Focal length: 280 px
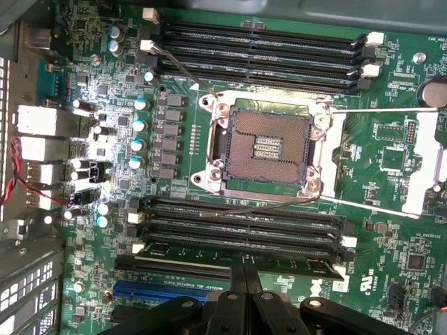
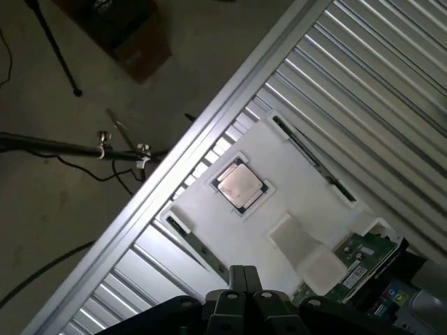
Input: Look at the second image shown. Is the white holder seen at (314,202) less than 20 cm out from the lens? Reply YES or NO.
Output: NO
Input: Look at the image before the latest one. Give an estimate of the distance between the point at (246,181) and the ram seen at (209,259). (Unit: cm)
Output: about 6.0 cm
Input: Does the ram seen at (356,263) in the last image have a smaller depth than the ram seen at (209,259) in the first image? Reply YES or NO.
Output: NO
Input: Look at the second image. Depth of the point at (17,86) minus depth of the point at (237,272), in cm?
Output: about 107.3 cm
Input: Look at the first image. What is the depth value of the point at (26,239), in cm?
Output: about 19.1 cm
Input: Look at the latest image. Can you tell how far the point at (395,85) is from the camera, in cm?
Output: about 34.5 cm
